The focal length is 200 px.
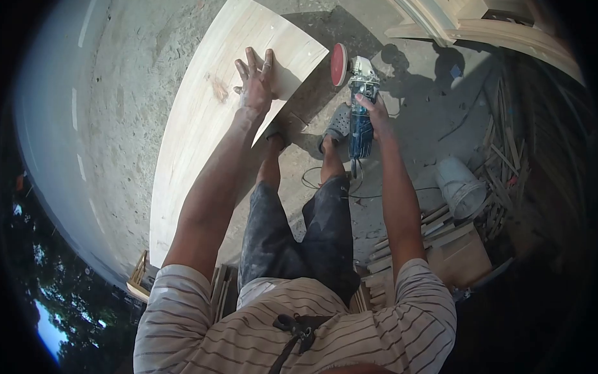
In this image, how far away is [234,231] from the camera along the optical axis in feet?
5.345

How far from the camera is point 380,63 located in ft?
2.448

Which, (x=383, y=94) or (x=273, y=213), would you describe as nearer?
(x=273, y=213)

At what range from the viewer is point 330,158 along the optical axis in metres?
0.813

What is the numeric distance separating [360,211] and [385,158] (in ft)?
3.656

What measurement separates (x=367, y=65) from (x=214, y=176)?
0.411 m

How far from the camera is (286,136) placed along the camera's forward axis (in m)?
1.056

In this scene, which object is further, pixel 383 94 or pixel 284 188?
pixel 284 188

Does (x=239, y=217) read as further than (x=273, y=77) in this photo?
Yes

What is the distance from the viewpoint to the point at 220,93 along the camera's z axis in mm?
467

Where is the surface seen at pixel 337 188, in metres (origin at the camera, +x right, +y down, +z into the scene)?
(0.120, 0.005, 0.611)

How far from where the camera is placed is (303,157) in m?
1.119

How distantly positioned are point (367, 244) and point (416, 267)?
1.638m

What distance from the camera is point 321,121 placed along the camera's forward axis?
38.42 inches

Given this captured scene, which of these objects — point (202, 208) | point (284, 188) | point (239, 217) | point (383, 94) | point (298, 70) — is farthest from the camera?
point (239, 217)

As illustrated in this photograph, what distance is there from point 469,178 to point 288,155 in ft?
3.785

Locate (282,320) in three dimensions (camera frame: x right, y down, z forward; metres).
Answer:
(-0.022, 0.182, 0.222)

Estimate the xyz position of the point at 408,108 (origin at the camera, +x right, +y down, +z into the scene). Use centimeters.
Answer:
(61.9, -43.7, 91.7)

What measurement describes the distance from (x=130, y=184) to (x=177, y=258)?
6.200ft

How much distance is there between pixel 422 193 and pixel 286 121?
114.6cm

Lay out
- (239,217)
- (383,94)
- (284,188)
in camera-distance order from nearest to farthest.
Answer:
(383,94) → (284,188) → (239,217)

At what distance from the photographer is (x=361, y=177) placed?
1.233 m

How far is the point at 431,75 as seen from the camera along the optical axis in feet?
2.413
